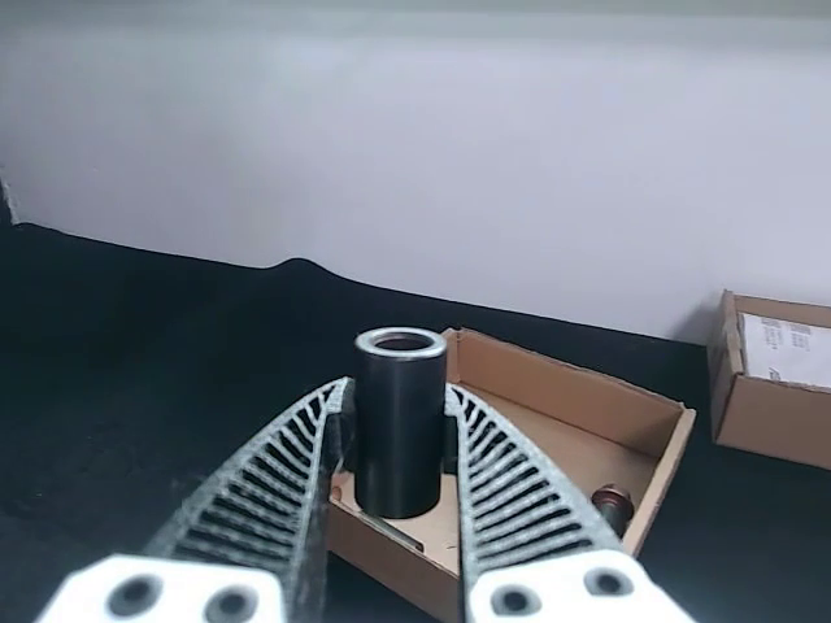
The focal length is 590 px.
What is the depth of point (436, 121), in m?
0.439
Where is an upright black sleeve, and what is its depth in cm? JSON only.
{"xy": [396, 448], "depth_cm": 12.0}
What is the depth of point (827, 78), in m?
0.347
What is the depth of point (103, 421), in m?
0.370
